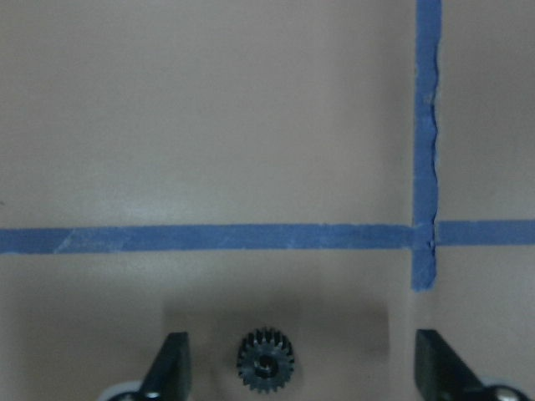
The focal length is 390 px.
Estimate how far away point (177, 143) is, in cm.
14.8
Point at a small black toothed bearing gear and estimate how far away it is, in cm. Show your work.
Pixel: (266, 359)
Endpoints: (237, 360), (293, 360)
Size in the image = 293 − 237 = 56 px
Real size ≈ 2.1 cm
Distance from the camera = focal length × real size / size in the image = 390 × 2.1 / 56 = 14.6 cm
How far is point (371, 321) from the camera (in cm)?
15.3
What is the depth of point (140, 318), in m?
0.15
